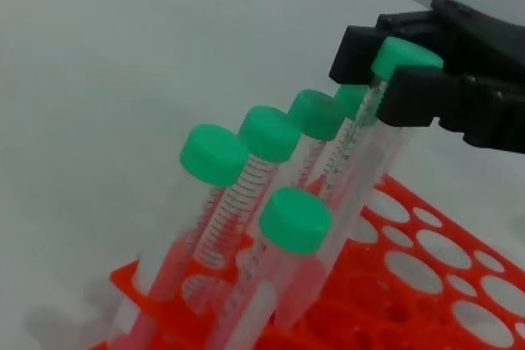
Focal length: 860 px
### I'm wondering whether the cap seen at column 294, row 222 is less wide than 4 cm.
yes

